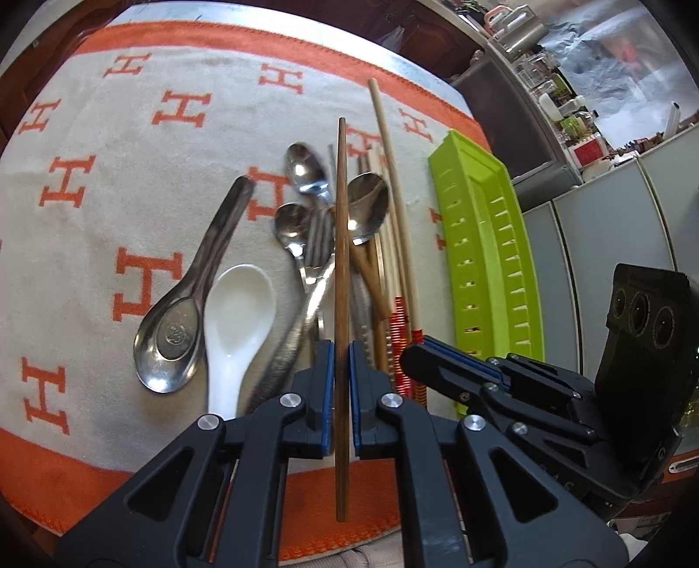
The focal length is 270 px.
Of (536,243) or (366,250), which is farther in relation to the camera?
(536,243)

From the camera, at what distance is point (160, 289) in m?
0.134

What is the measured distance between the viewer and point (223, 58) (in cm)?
19.1

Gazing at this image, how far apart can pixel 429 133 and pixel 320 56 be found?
0.573 ft

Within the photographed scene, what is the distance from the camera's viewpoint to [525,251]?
26.8 cm

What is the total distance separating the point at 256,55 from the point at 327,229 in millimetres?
229

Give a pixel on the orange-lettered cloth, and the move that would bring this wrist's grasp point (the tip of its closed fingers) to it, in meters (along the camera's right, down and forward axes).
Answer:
[131,144], offset (-0.158, -0.133, 0.007)

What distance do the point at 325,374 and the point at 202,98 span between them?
235 millimetres

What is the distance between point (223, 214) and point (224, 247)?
23mm

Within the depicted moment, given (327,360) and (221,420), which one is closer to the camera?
(221,420)

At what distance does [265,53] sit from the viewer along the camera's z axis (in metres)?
0.218

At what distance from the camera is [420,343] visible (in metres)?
0.130

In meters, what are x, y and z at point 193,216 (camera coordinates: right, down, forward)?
(-0.097, -0.038, 0.153)

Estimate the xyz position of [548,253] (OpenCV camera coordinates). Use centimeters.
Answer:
(58.0, -5.9, 59.1)

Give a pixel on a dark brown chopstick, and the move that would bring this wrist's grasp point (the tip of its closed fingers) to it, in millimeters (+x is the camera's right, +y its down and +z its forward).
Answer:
(341,244), offset (0, -50, 9)

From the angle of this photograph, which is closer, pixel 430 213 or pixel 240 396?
pixel 240 396

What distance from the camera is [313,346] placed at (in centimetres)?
16.9

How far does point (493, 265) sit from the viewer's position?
290 mm

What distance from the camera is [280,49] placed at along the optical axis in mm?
230
